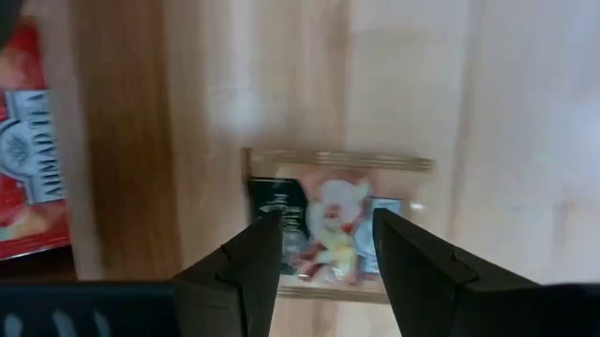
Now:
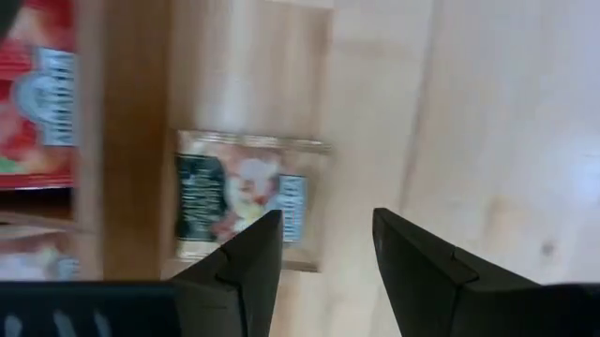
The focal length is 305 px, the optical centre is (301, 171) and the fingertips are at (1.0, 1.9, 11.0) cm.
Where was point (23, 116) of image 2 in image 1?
[7, 175]
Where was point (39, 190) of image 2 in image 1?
[34, 255]
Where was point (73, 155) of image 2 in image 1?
[68, 209]
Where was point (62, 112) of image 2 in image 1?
[47, 163]
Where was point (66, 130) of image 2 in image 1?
[54, 182]
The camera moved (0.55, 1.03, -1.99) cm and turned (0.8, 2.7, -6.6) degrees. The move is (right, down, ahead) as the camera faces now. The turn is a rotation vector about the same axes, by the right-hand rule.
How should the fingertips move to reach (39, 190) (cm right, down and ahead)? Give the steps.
Match in image 1: (34, 255)
Lens distortion: small
Without the rotation = (34, 255) rotated by (-0.8, -2.7, 6.6) degrees = (-2, 230)
Disparity in x = -2 - 39 = -41 px
Pixels from centre = -2 - 301 = -303 px
Depth = (focal length * move right - pixels from centre * move ahead) / disparity = (305 * 0.55 - (-303) * (-1.99)) / (-41) = (167.75 - 602.97) / (-41) = -435.22 / (-41) = 10.6 cm
Right of the camera = (x - centre x) * depth / focal length = (39 - 301) * 10.6 / 305 = -9.1 cm
Down from the camera = (y - centre y) * depth / focal length = (190 - 171) * 10.6 / 305 = 0.7 cm
From the fingertips = (right, down, depth) - fingertips = (-9.1, 0.7, 10.6) - (1.0, 1.9, 11.0) = (-10.1, -1.2, -0.4) cm
Between the fingers? no
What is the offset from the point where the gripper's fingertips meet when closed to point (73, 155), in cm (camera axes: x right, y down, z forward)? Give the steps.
Match in image 1: (68, 209)
Lens distortion: small
Without the rotation = (68, 209) rotated by (-0.8, -2.7, 6.6) degrees = (41, 186)
Disparity in x = 41 - 73 = -32 px
Pixels from centre = 41 - 301 = -260 px
Depth = (focal length * move right - pixels from centre * move ahead) / disparity = (305 * 0.55 - (-260) * (-1.99)) / (-32) = (167.75 - 517.4) / (-32) = -349.65 / (-32) = 10.9 cm
Right of the camera: about -8.3 cm
Down from the camera: about -0.6 cm
From the fingertips = (right, down, depth) - fingertips = (-8.3, -0.6, 10.9) - (1.0, 1.9, 11.0) = (-9.3, -2.5, -0.1) cm
Between the fingers? no
